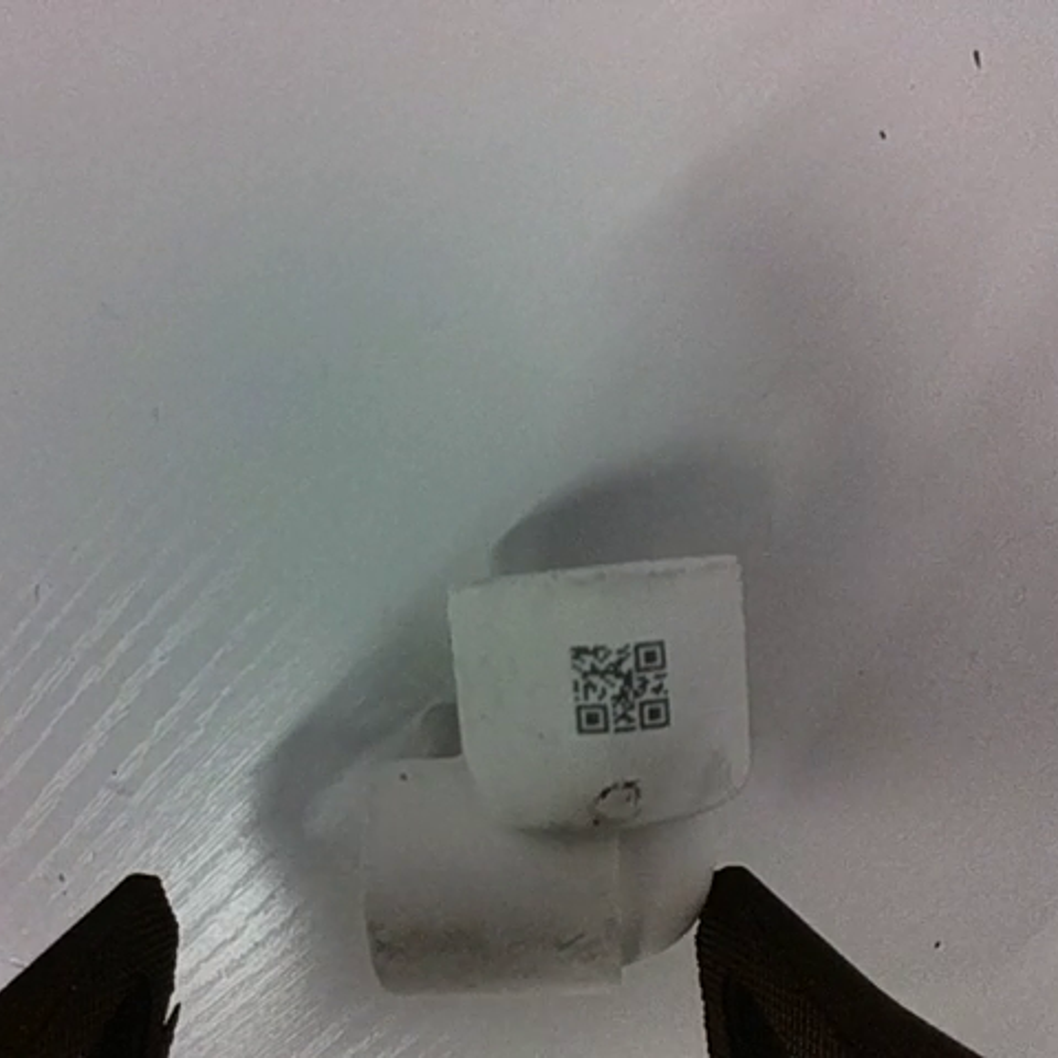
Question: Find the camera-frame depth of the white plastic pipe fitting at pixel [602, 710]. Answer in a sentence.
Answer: From the viewpoint of this photo, the white plastic pipe fitting at pixel [602, 710] is 0.078 m away.

